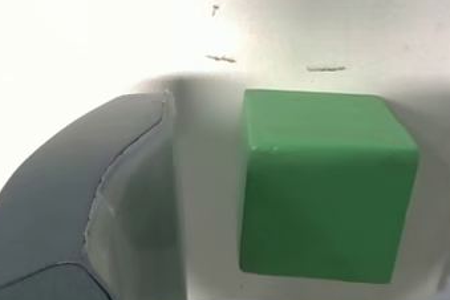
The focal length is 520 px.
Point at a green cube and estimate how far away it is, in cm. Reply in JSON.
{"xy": [329, 157], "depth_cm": 11.5}
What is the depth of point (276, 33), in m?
0.143
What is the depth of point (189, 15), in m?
0.143
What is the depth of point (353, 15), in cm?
13.8
